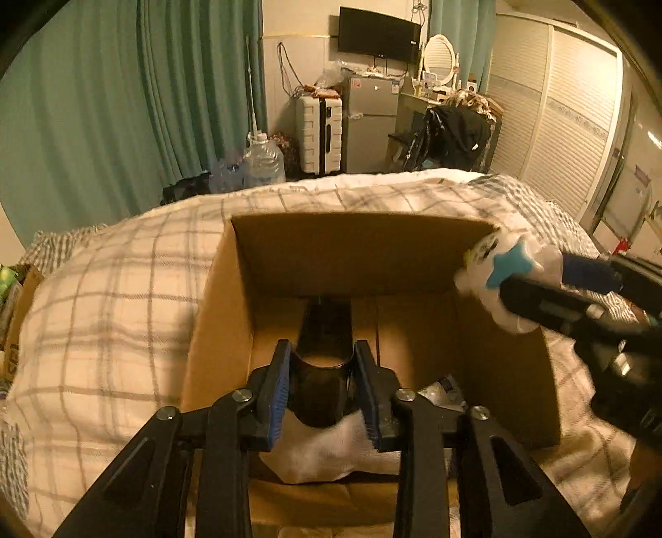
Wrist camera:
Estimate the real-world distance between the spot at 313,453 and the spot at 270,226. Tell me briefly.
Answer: Around 0.158 m, point to point.
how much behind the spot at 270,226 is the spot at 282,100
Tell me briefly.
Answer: Just about 1.434 m.
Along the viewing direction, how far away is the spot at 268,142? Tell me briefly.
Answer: The depth is 1.375 m.
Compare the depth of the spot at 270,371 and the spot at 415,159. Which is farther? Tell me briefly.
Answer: My answer is the spot at 415,159.
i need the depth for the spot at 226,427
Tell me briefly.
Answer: Looks like 0.061 m.
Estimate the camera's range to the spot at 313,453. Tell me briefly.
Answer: Roughly 0.134 m.
